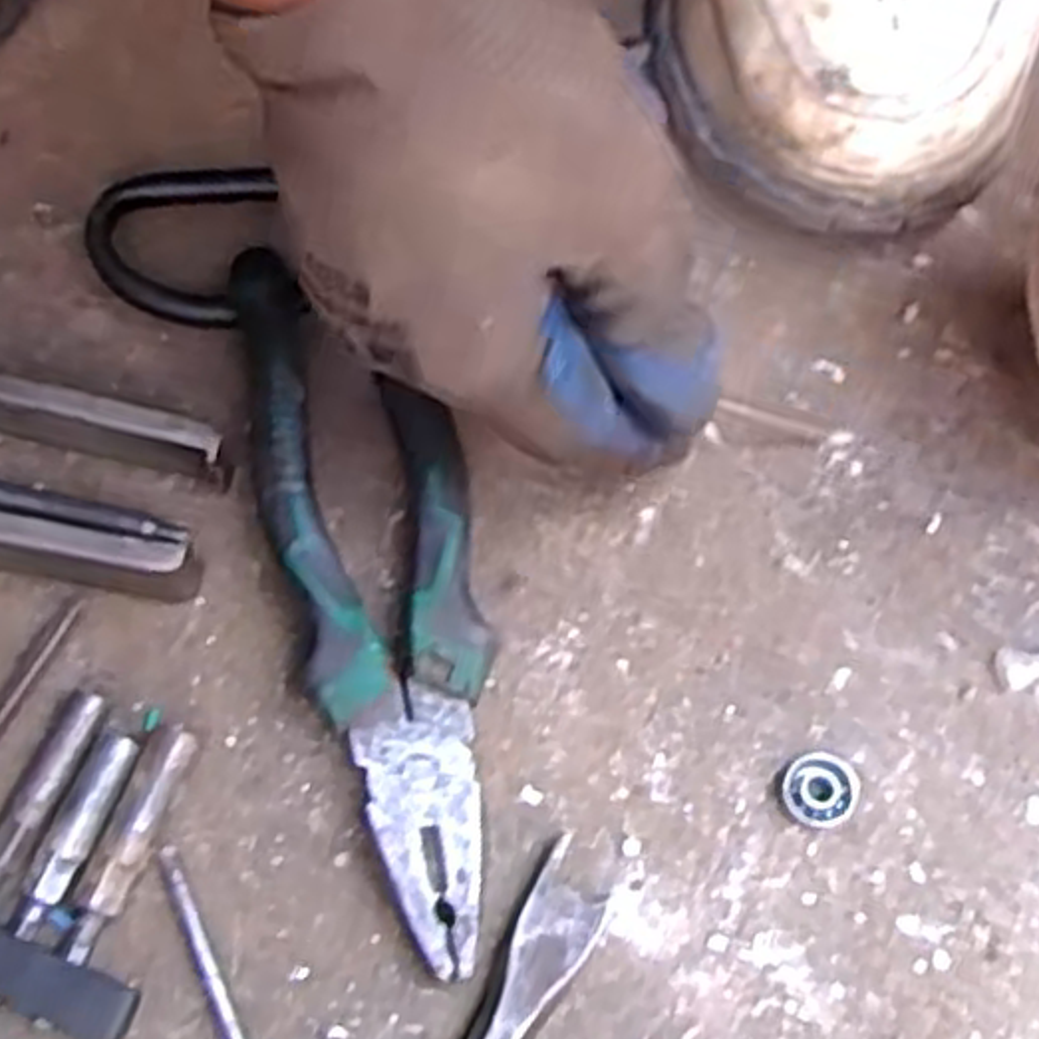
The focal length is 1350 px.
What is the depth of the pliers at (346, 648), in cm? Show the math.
Opposite edges: (300, 294), (410, 939)
Actual size parallel to the image plane ≈ 16.9 cm
Size in the image = √((410 − 300)² + (939 − 294)²) = 654 px
Depth = focal length × actual size ÷ size in the image = 1350 × 16.9 ÷ 654 = 34.9 cm
